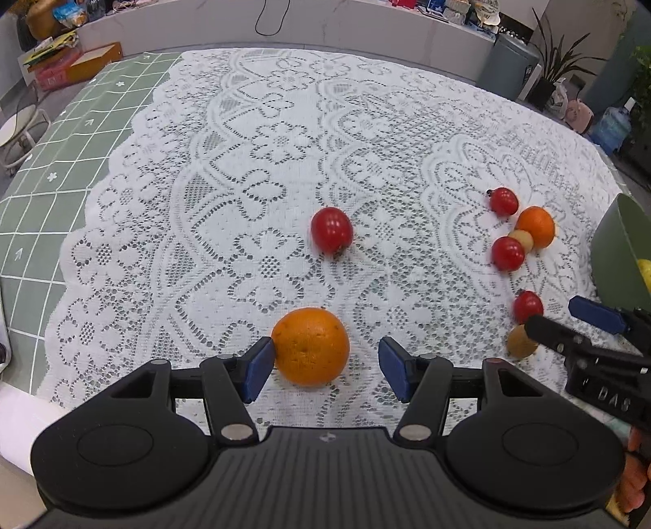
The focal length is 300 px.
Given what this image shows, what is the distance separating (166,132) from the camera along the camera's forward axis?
0.893 feet

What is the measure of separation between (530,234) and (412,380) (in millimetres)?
238

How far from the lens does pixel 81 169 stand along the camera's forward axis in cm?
23.7

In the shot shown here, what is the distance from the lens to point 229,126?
285 millimetres

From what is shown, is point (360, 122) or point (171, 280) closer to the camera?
point (171, 280)

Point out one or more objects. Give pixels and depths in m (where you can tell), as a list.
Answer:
- red tomato [331,230]: 0.211 m
- white lace cloth [252,171]

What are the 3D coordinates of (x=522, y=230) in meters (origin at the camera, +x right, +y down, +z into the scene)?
(0.189, -0.041, 0.249)

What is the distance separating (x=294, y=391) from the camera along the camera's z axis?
181 mm

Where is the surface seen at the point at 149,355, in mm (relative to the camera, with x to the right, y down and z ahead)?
(-120, 56, 175)

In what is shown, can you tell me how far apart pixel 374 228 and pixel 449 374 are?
0.565 feet

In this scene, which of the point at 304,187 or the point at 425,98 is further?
the point at 425,98

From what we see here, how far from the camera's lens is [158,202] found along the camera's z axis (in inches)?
9.06

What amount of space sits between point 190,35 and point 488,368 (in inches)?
72.64

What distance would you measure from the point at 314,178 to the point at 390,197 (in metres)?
0.07

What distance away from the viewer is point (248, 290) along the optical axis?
0.681ft

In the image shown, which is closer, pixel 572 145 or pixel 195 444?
pixel 195 444

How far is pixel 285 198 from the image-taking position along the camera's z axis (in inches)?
9.78

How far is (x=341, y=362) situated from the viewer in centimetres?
16.2
